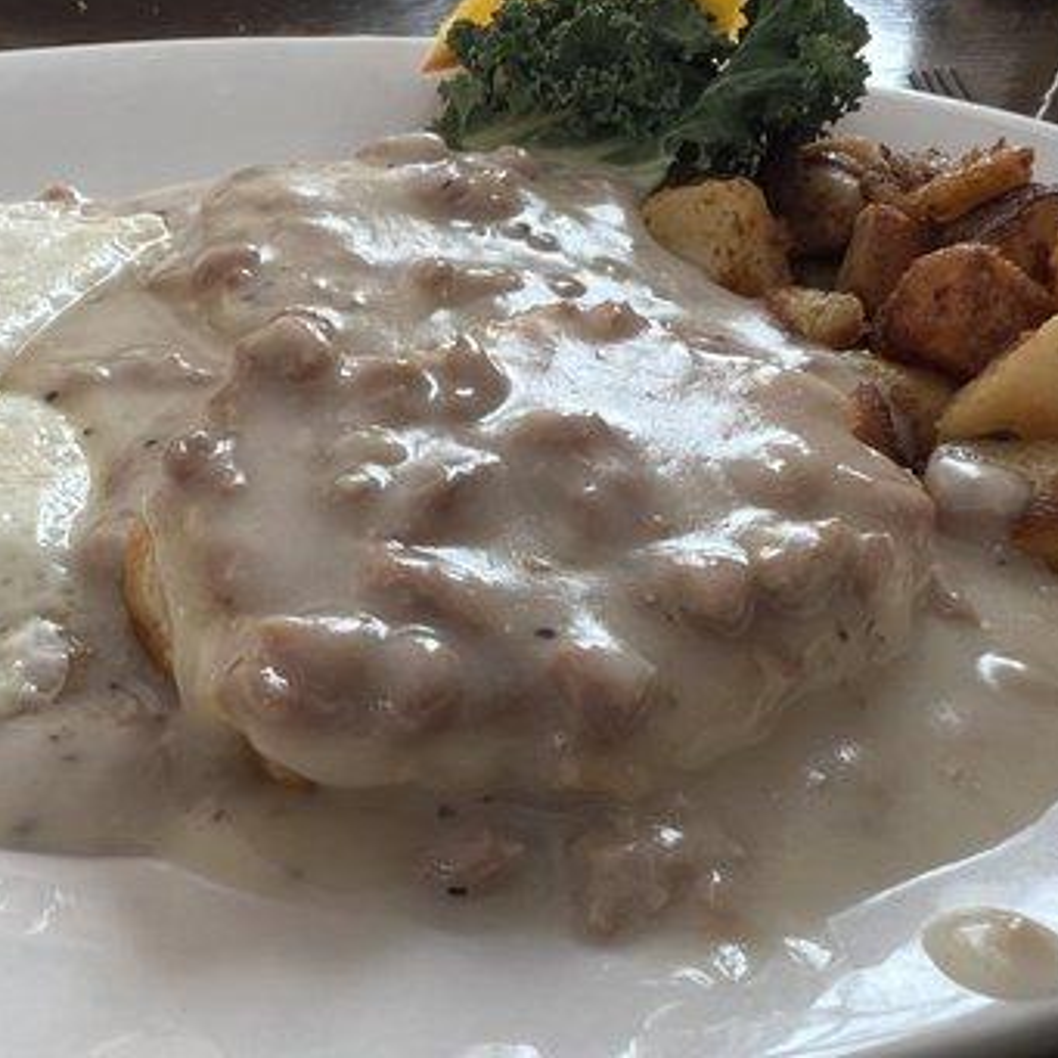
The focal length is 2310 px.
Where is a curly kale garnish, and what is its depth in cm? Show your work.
Pixel: (659, 69)
Endpoints: (442, 91), (864, 44)
Size in pixels = sqrt((864 - 442)^2 + (91 - 44)^2) = 425 px
Actual size ≈ 9.1 cm
Distance from the camera = focal length * actual size / size in pixels = 2310 * 9.1 / 425 = 49.5 cm
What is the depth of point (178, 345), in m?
0.426
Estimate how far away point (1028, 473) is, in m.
0.390
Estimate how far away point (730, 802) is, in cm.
35.0
